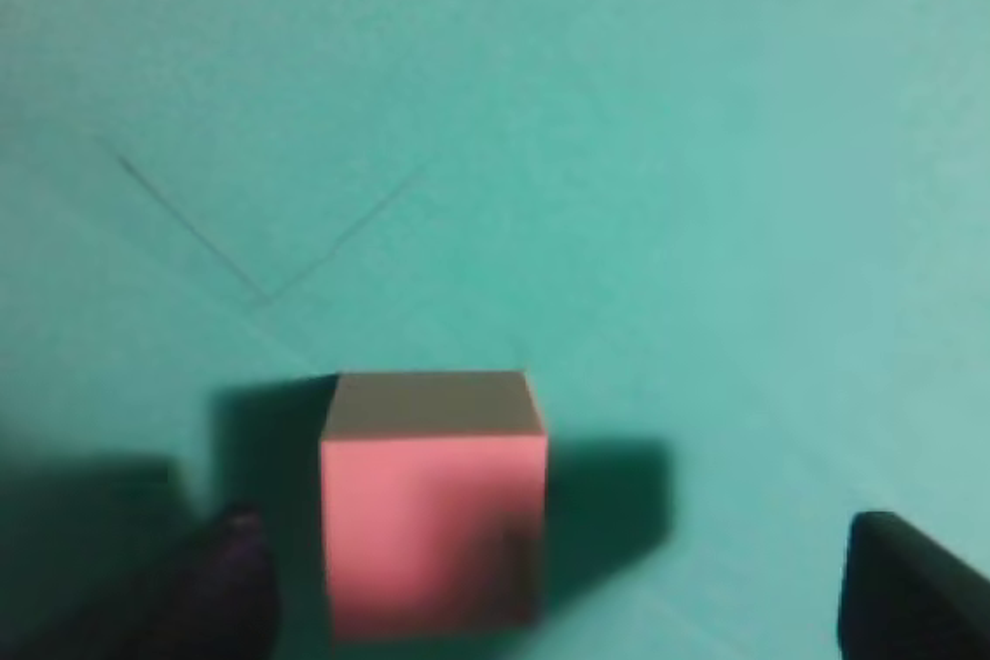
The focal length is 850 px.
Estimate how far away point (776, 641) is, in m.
0.17
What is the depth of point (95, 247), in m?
0.13
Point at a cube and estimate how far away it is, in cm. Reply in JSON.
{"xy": [432, 456], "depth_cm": 12.0}
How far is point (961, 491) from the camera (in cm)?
17.0
